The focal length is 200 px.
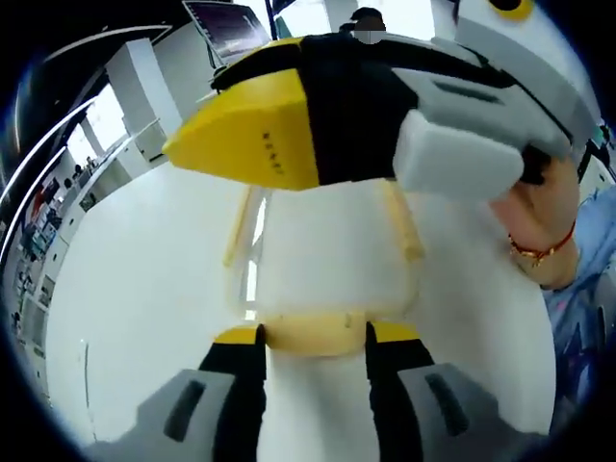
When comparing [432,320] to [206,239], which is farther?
[206,239]

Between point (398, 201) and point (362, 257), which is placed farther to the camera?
point (398, 201)

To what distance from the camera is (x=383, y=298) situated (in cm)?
12.9

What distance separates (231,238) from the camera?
18.6cm

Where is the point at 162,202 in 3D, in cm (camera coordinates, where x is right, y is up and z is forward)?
(-25.3, 4.5, 26.9)

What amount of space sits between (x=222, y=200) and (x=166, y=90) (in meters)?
4.437

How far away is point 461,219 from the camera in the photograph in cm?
15.5

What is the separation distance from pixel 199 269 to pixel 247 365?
5.29 inches

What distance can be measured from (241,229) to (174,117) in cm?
434.6

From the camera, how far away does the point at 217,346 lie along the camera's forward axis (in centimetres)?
7.7

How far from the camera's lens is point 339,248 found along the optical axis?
0.527ft

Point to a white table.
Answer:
(135, 290)

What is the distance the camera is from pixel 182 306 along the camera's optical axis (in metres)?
0.148

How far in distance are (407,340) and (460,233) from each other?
0.121m

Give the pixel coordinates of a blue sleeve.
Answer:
(598, 235)

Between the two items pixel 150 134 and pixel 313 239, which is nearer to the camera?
pixel 313 239

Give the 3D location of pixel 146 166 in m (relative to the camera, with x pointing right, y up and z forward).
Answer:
(-2.304, 0.881, 1.997)

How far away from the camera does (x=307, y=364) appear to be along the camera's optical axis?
10.8 centimetres

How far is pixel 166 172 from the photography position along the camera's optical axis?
0.347m
